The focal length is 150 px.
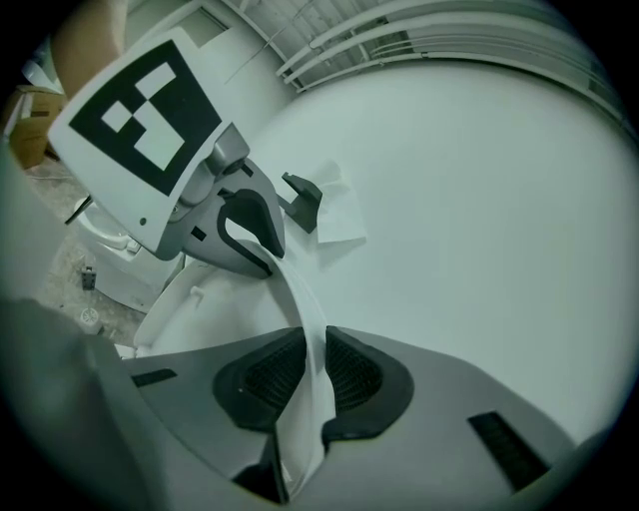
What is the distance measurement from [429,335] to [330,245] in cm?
26.0

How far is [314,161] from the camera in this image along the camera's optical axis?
1.742 feet

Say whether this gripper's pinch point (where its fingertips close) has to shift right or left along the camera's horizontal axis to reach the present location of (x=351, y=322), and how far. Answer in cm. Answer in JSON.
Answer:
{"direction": "right", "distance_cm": 7.0}

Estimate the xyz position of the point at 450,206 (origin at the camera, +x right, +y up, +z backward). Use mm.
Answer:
(254, 91, -225)

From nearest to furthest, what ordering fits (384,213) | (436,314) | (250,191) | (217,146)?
(217,146) < (250,191) < (436,314) < (384,213)

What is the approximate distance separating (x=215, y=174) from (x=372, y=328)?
284 millimetres

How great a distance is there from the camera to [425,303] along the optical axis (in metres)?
0.203

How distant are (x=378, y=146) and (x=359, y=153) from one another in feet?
0.202

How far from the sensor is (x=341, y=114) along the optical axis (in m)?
0.591

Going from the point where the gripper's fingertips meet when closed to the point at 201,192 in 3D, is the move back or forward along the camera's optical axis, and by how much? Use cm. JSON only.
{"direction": "back", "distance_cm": 3.3}

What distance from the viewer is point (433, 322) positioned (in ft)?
0.609

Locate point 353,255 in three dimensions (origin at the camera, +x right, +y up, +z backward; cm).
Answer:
(7.5, -0.3, -30.5)

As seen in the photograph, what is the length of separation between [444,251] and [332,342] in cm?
24.5

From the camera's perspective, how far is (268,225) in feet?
0.512

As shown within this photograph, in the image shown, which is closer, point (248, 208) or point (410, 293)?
point (248, 208)

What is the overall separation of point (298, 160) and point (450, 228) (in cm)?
63.3

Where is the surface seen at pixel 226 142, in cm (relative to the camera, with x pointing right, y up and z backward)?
(-5.2, 6.4, -6.7)

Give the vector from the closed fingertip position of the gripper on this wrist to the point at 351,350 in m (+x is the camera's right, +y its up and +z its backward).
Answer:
(0.026, -0.001, 0.033)

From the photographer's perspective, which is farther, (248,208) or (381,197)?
(381,197)

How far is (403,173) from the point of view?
304 millimetres

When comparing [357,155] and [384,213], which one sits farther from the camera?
[357,155]

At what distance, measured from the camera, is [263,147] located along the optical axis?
1.069 m

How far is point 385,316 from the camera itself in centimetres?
23.0

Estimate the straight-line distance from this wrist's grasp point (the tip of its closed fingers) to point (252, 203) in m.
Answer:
0.125

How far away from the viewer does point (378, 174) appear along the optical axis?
13.49 inches

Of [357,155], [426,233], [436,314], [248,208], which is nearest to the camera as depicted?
[248,208]

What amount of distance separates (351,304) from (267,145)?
1310mm
